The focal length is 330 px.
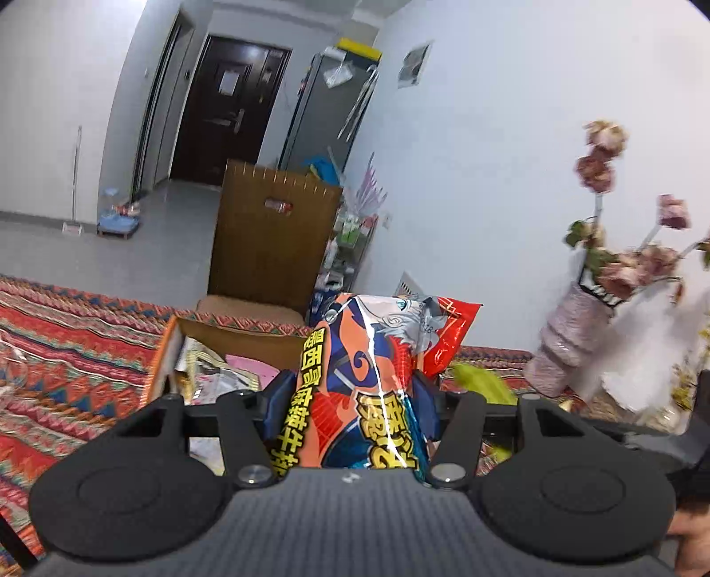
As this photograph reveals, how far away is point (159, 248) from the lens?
2165mm

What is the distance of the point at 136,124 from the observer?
2.24 m

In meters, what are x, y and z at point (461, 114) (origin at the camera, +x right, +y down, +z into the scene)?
(0.491, -0.816, 1.283)

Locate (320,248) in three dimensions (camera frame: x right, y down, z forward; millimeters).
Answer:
(-108, -157, 1098)

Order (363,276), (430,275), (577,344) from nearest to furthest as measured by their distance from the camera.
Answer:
(577,344) → (430,275) → (363,276)

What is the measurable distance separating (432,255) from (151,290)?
1580mm

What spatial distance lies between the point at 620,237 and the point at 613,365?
0.30 metres

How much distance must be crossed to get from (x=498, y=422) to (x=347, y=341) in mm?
65

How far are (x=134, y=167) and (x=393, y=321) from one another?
3.45 m

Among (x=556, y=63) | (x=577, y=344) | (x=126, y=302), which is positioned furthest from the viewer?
(x=556, y=63)

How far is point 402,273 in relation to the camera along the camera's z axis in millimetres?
1593

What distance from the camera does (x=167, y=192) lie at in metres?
3.38

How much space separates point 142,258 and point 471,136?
2.14 metres

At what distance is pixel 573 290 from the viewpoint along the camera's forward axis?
0.57 meters

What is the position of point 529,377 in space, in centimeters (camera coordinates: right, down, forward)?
(38.9, 18.1, 64.1)

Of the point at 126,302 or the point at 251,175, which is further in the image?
the point at 251,175

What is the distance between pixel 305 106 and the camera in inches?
96.21

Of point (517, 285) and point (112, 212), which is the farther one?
point (112, 212)

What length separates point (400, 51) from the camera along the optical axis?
2021mm

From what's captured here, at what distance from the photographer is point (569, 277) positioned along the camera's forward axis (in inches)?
29.02

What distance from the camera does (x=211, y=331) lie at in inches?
15.37

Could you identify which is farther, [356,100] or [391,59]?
[356,100]
